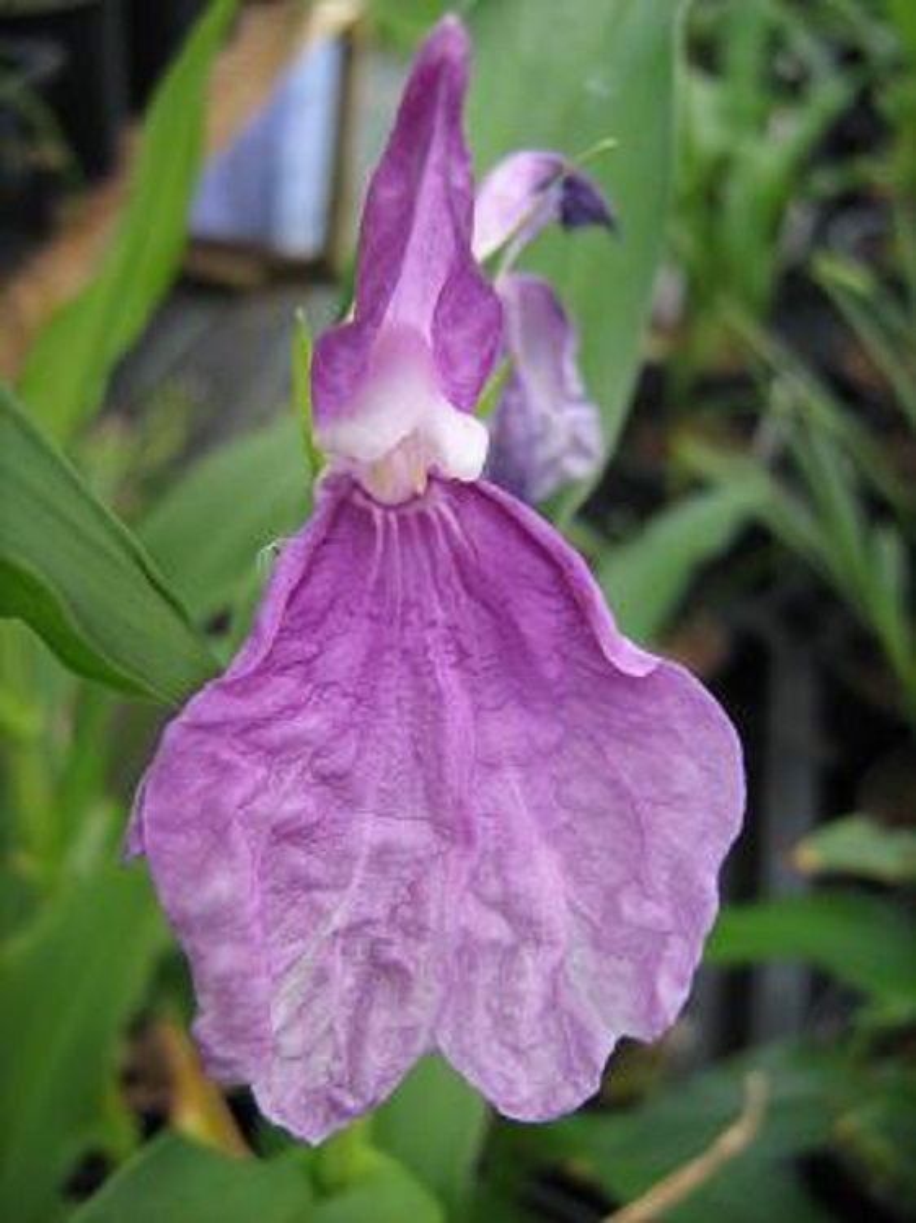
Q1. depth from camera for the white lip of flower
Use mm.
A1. 185 millimeters.

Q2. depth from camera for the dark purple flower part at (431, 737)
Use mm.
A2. 179 millimeters.

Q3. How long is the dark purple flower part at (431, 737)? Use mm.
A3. 72 millimeters.

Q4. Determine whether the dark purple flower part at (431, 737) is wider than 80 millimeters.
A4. No.

